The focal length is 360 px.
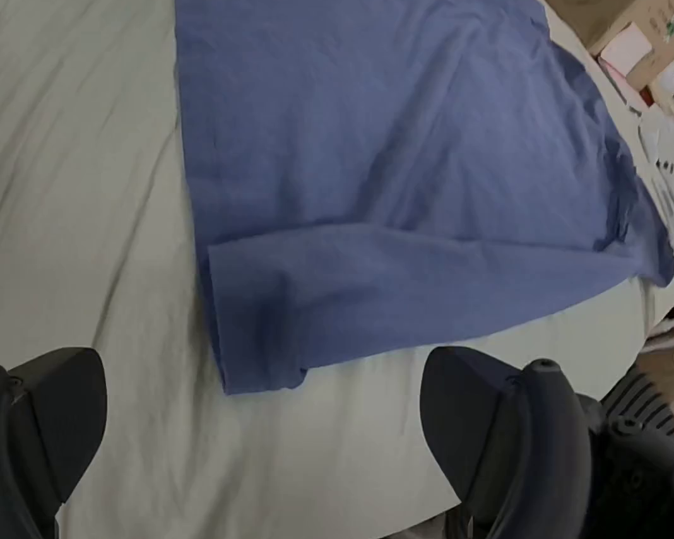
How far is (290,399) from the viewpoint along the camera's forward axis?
0.175 metres

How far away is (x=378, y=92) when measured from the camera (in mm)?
256

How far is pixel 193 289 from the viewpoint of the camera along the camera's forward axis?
167 millimetres

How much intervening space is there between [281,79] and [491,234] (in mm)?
192

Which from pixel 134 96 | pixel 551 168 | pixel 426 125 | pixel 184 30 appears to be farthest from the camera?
pixel 551 168

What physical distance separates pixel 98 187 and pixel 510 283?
270 millimetres

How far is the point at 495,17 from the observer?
0.437 metres

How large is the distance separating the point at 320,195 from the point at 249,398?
11.9 cm

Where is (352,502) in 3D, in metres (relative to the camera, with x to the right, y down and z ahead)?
(0.014, 0.126, 0.172)

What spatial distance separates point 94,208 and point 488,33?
19.87 inches

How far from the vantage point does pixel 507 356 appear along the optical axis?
0.239 metres

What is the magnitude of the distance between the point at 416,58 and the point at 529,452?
1.089 ft

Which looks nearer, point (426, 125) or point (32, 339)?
point (32, 339)

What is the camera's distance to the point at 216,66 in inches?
7.96

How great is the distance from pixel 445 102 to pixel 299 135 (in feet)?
0.514

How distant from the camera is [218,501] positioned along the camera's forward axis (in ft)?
0.481

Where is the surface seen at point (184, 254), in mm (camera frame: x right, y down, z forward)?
(-76, -6, 169)

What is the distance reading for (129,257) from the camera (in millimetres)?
156

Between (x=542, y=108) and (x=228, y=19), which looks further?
(x=542, y=108)

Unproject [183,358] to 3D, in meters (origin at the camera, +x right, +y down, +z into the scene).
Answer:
(-0.070, 0.045, 0.158)

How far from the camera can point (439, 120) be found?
0.908 feet

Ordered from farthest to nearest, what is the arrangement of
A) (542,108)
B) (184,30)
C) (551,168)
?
(542,108) > (551,168) > (184,30)
